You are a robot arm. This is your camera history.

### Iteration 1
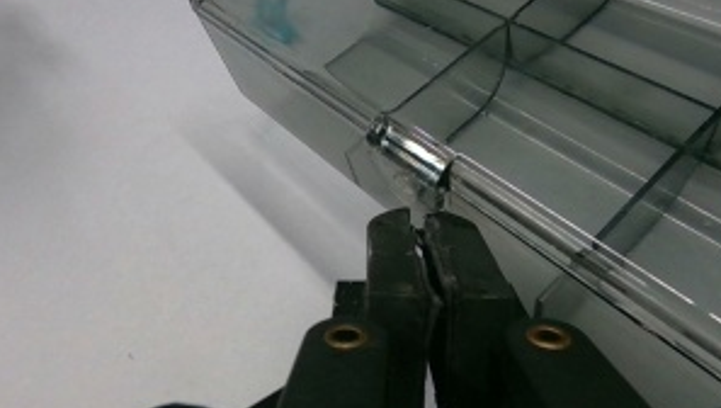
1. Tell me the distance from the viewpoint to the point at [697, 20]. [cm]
16.7 cm

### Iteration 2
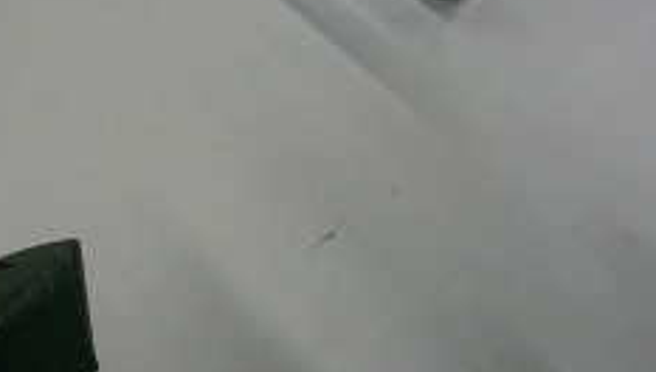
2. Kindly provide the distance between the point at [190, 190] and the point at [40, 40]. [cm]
6.7 cm
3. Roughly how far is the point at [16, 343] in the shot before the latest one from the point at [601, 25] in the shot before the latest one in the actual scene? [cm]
20.9 cm
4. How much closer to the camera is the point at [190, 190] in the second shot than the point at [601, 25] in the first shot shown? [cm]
2.9 cm
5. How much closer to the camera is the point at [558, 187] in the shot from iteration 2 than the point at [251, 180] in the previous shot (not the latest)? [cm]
3.5 cm
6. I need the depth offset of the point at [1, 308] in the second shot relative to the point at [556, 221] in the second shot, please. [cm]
-6.8 cm
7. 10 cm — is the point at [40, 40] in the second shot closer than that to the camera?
No
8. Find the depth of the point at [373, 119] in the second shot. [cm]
15.0 cm
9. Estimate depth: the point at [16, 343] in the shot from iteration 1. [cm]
15.7 cm
